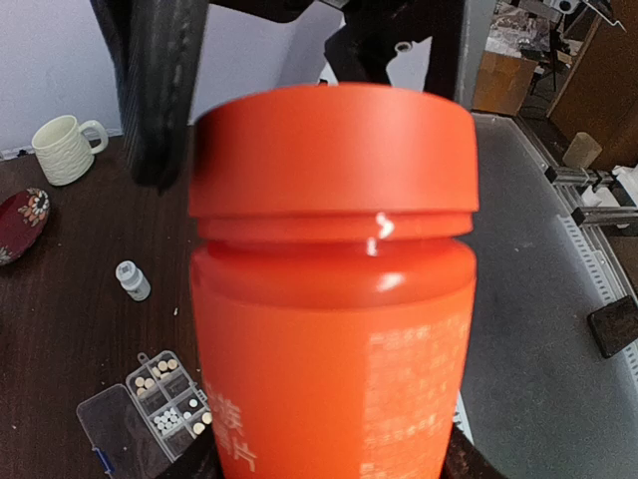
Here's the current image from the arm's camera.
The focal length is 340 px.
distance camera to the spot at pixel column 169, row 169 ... 4.3 cm
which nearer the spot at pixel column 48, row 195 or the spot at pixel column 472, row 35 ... the spot at pixel column 472, row 35
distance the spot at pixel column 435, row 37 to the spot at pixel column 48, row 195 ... 62.5 cm
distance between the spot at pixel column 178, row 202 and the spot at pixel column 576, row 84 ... 297.3 cm
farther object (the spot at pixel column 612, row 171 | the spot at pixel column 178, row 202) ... the spot at pixel column 612, row 171
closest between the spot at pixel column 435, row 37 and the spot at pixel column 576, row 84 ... the spot at pixel column 435, row 37
